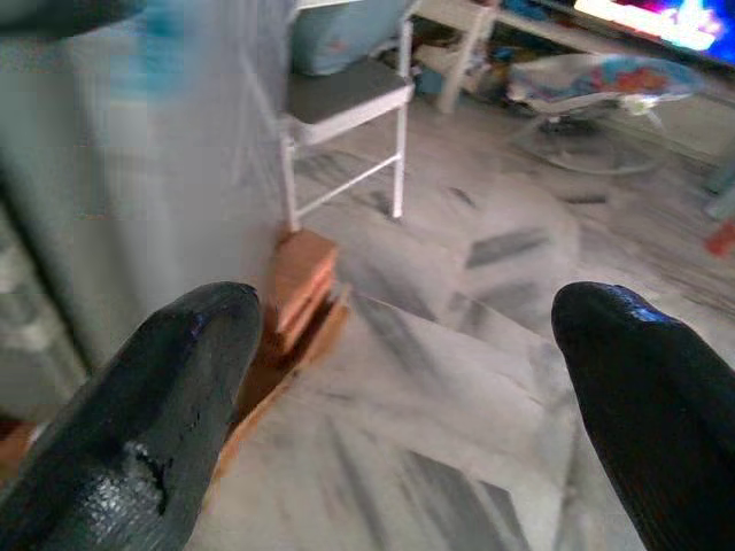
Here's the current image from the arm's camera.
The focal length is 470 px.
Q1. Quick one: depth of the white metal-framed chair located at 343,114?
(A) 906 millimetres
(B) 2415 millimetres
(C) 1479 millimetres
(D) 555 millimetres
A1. A

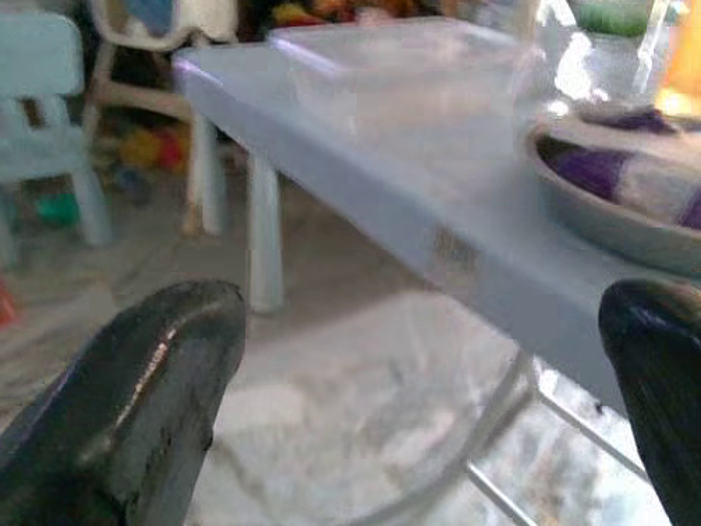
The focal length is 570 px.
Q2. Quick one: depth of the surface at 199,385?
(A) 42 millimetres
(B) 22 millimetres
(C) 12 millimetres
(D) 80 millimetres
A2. D

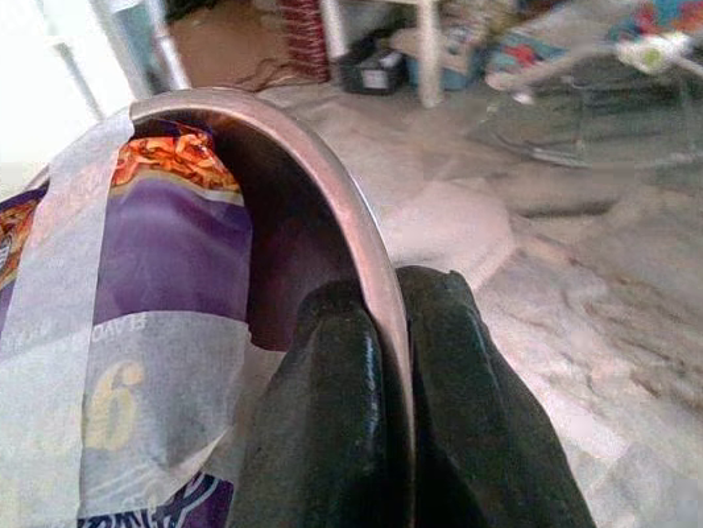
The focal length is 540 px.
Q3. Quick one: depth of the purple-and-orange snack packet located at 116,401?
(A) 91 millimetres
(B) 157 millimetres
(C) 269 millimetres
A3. A

